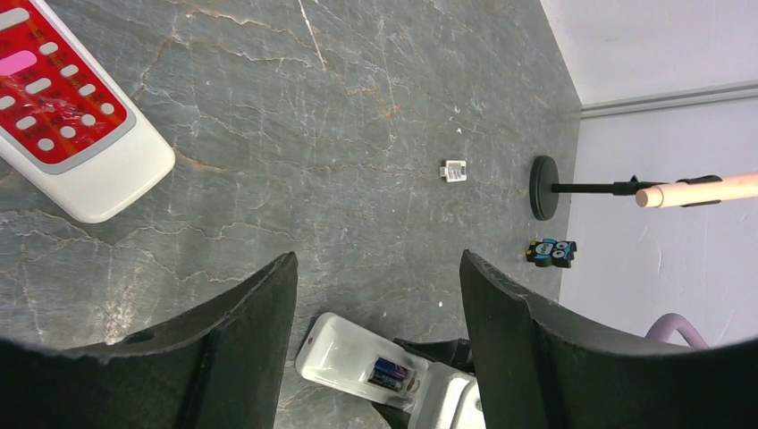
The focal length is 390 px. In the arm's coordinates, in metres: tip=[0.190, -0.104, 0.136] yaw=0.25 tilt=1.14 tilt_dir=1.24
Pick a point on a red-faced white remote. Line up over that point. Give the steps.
Red-faced white remote: at (82, 143)
Going straight down, the gripper lands at: (216, 246)
Offset right in the image ≈ -0.069 m
Offset up in the image ≈ 0.052 m
Image right, in the arm's axes = (cos(yaw), sin(yaw)) = (cos(0.25), sin(0.25)) = (0.969, 0.247)
Image up, in the arm's axes = (-sin(yaw), cos(yaw)) = (-0.247, 0.969)
Move = offset right · image right + offset up · image up = -0.069 · (0.969, 0.247) + 0.052 · (-0.247, 0.969) = (-0.080, 0.033) m
New position = tip + move = (0.190, -0.104) + (-0.080, 0.033) = (0.110, -0.071) m
Distance to move = √((-0.080)² + 0.033²) = 0.087 m
Lined up before the move (within 0.02 m)? 0.087 ≥ 0.02, so no
